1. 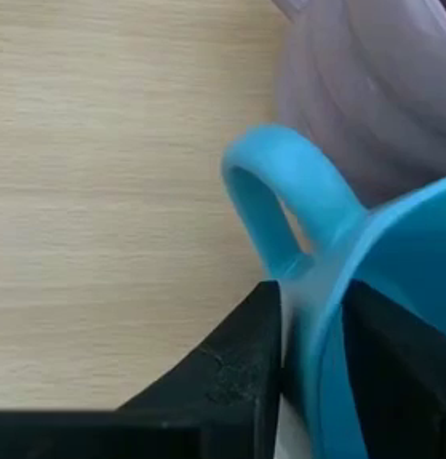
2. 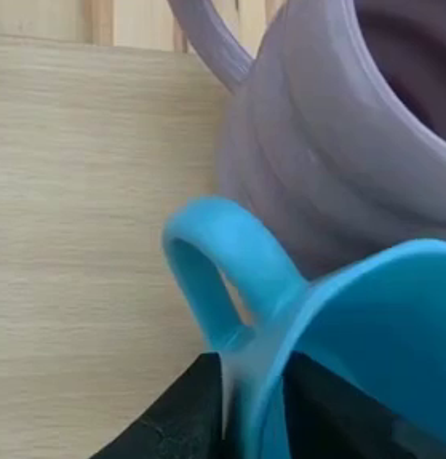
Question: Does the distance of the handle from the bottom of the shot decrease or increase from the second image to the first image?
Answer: increase

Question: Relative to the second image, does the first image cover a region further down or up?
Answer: down

